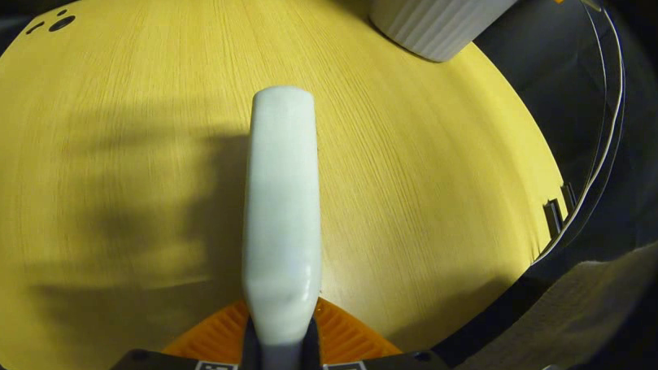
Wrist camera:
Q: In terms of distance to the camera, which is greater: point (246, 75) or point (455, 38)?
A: point (455, 38)
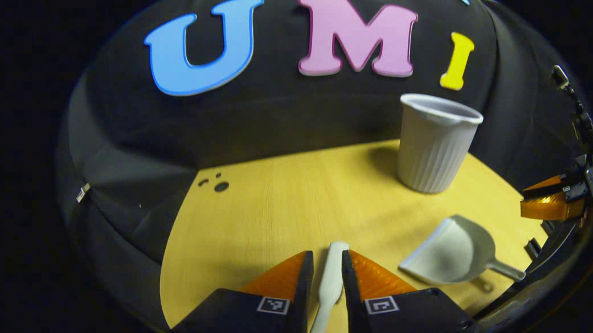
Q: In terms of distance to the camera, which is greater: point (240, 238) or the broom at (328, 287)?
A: point (240, 238)
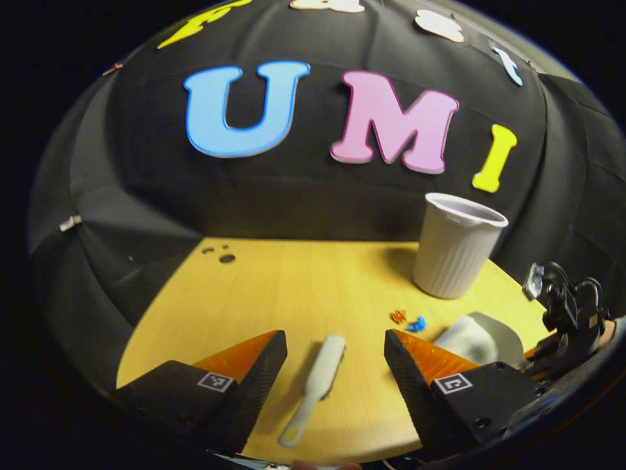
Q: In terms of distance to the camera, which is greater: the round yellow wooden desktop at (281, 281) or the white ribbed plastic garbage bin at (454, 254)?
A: the round yellow wooden desktop
